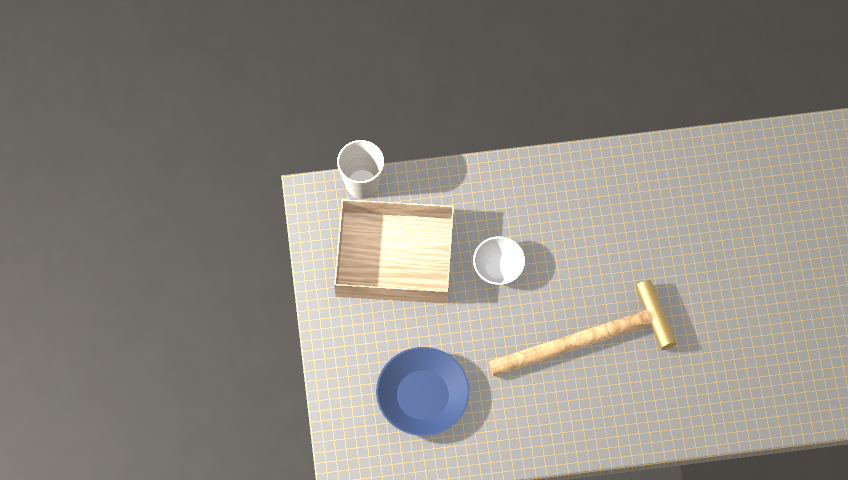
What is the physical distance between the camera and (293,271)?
3.593 m

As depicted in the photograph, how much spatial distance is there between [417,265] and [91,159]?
99.4 centimetres

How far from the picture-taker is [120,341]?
420.0cm

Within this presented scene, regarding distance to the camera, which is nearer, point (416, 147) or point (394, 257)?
point (394, 257)

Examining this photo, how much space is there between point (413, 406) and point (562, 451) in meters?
0.240

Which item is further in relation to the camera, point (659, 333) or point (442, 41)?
point (442, 41)

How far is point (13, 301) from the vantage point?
13.882 feet

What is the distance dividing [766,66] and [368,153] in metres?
1.118

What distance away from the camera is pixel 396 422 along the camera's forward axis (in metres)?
3.479

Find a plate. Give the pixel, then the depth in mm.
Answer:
[422, 391], 3513 mm

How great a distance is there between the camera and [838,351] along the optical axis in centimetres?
353.8

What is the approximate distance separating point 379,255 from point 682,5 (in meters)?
1.143

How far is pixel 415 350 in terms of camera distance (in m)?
3.519

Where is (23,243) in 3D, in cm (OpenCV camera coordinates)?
(-75.6, 0.7, 427.5)

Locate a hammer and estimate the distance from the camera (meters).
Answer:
(596,334), 3.525 meters

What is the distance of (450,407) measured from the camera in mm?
3499

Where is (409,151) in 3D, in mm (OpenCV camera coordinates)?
(-28, -170, 4342)

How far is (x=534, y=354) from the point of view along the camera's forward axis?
11.524 feet
